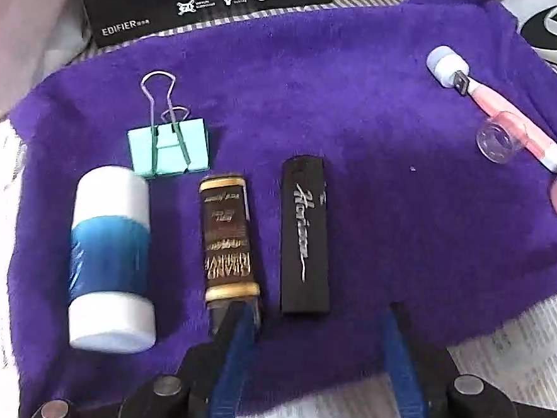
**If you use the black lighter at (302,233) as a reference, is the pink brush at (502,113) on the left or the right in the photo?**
right

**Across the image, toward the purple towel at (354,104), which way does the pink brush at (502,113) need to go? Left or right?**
left

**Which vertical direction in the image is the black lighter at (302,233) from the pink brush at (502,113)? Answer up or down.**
down

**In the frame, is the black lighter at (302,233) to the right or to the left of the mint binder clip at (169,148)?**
right

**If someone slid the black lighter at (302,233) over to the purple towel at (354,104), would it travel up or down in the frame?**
up

